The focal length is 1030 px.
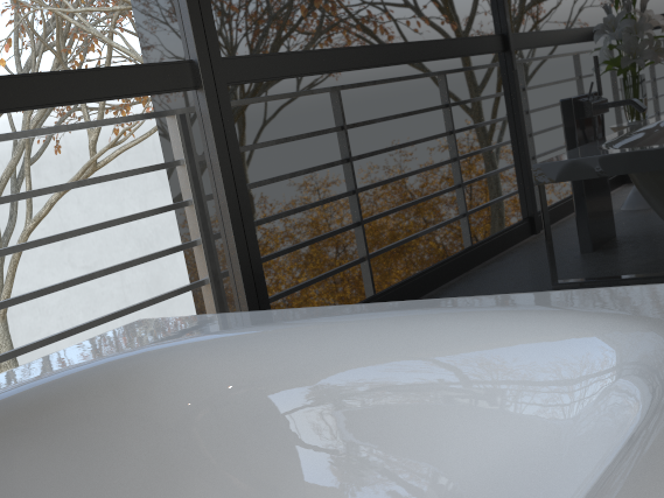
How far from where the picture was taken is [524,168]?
2.87 meters

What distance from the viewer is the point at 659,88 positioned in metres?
2.65

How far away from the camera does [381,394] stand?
1.62m

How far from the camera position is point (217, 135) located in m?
3.33

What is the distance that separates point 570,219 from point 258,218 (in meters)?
1.03

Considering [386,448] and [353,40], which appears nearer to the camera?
[386,448]

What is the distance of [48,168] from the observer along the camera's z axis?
4507mm

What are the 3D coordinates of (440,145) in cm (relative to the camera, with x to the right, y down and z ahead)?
(31, -30, 299)

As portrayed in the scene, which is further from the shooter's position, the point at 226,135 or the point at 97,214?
the point at 97,214

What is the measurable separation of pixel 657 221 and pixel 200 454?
1.53 meters

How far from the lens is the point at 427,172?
3.03m

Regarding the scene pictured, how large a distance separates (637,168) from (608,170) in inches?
3.0

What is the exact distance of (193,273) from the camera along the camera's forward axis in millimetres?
7210

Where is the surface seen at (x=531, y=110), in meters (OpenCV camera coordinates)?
(0.54, -0.37, 2.83)

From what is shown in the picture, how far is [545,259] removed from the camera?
2.89 metres

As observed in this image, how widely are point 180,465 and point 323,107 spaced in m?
1.68

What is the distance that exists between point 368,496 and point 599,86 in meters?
1.52

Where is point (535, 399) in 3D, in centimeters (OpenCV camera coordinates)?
(28, 21, 143)

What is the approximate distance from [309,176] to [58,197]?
13994mm

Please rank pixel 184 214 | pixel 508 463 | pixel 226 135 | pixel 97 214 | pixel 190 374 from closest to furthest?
pixel 508 463 → pixel 190 374 → pixel 226 135 → pixel 97 214 → pixel 184 214

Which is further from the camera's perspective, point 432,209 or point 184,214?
point 184,214

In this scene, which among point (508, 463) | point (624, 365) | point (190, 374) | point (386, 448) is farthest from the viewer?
point (190, 374)

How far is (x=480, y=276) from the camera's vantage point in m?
3.01
